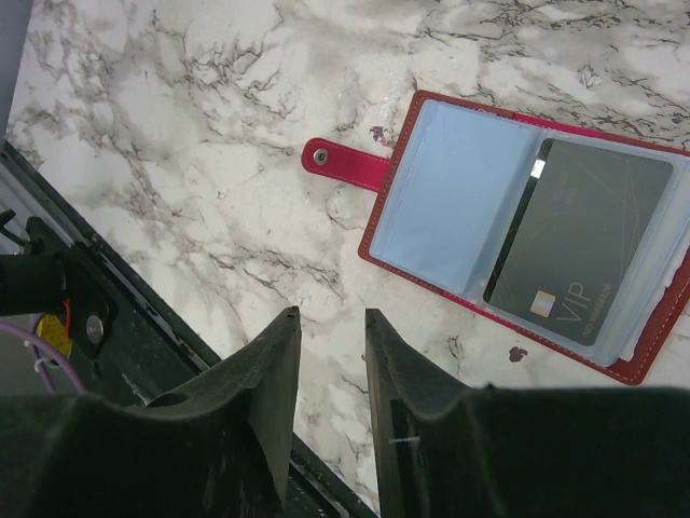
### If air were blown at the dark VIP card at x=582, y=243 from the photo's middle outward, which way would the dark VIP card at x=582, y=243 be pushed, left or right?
right

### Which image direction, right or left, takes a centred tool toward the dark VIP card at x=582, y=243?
right

